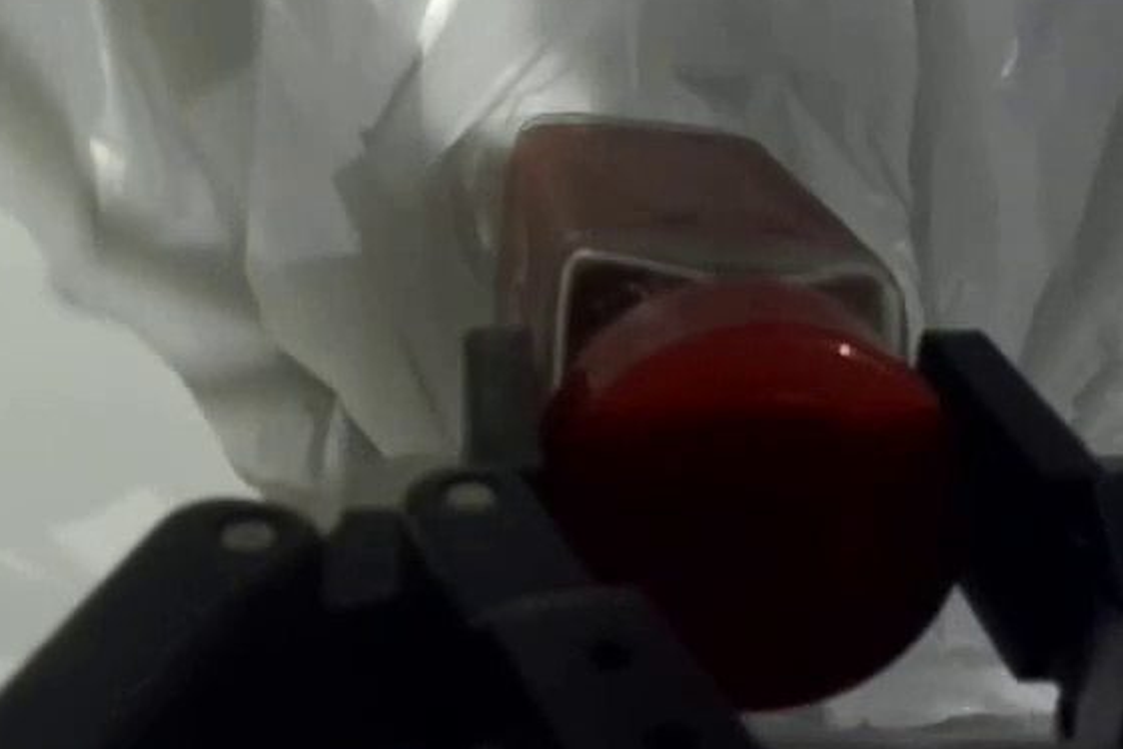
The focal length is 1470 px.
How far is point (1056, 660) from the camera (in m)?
0.134
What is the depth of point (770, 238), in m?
0.176
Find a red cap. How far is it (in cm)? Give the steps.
Position in the image: (746, 434)
Opposite edges: (601, 333), (924, 628)
Size in the image = √((924 - 601)² + (628 - 333)²) = 437 px
True size ≈ 4.4 cm
Depth = focal length · true size / size in the image = 1470 · 4.4 / 437 = 14.8 cm
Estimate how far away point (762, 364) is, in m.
0.143
